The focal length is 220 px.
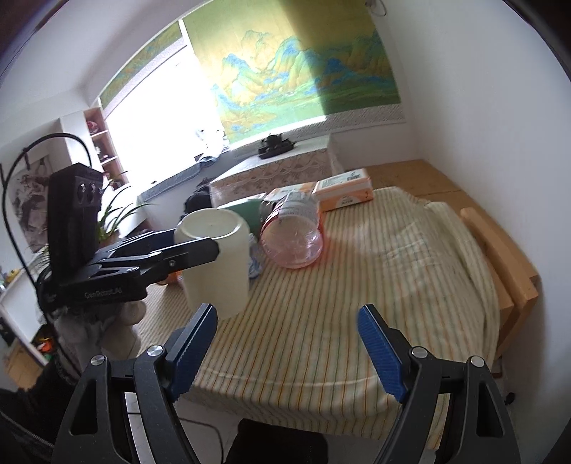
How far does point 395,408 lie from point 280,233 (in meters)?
0.226

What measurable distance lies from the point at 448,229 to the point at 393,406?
27.7 centimetres

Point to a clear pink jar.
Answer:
(293, 236)

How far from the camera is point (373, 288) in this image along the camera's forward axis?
228mm

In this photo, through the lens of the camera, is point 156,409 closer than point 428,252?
Yes

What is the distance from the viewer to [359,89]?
1.274m

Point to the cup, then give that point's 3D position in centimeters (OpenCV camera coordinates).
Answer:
(221, 284), at (-5.8, 3.4, 18.8)

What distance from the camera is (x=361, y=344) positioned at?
0.589 feet

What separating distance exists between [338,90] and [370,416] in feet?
5.925

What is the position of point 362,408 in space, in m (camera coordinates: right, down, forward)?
(0.060, 0.127, 0.130)

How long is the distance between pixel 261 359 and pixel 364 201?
0.333 meters

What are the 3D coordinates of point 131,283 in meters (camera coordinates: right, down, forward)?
(-0.092, 0.022, 0.106)

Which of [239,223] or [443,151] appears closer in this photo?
[239,223]

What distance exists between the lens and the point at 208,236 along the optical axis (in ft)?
0.622

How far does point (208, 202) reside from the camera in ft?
4.809

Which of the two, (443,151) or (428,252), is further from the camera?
(443,151)

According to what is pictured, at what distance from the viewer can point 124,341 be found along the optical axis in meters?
0.151

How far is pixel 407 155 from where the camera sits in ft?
4.870

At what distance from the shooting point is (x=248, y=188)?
3.915 feet
